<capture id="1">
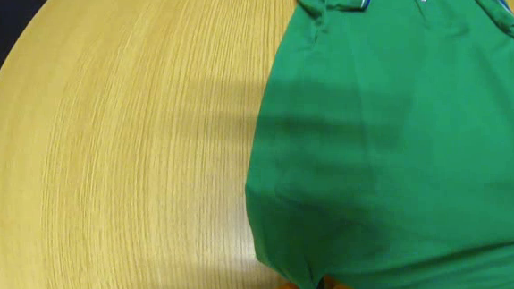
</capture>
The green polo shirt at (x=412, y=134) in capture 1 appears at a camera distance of 201 mm.
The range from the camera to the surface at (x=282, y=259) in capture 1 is 180 mm.
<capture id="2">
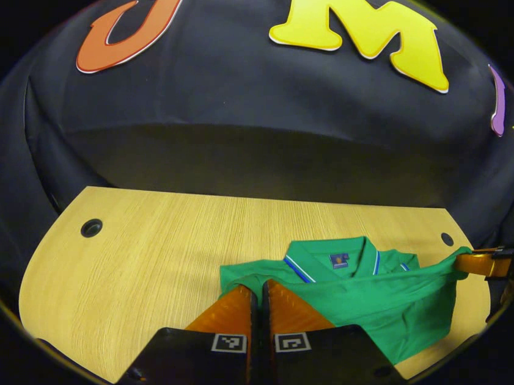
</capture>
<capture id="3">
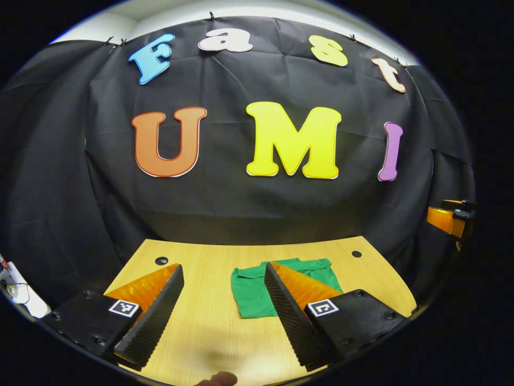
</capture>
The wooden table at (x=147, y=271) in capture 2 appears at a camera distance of 236 mm.
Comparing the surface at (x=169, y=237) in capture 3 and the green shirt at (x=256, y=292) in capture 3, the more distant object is the surface at (x=169, y=237) in capture 3.
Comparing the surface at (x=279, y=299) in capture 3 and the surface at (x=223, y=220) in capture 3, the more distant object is the surface at (x=223, y=220) in capture 3.
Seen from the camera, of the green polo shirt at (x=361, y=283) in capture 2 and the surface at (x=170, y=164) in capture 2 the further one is the surface at (x=170, y=164) in capture 2.
